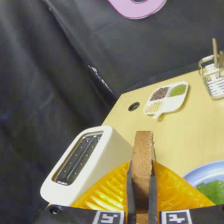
**Question:** What is the depth value of the point at (169, 23)? Measure in cm. Reply in plain English.
**Answer:** The camera is 66.9 centimetres from the point at (169, 23).

**Question:** From where this photo was taken, how far away is the point at (118, 102)? Measure in cm. Reply in plain English.
**Answer:** Around 91.4 centimetres.

**Question:** How far does the point at (213, 187) lie from the point of view of this shot? Measure in cm. Reply in plain English.
**Answer:** That's 25.2 centimetres.

**Question:** How far are the point at (169, 23) and the point at (48, 35) from each other? Measure in cm. Reply in plain English.
**Answer:** Roughly 63.5 centimetres in a straight line.

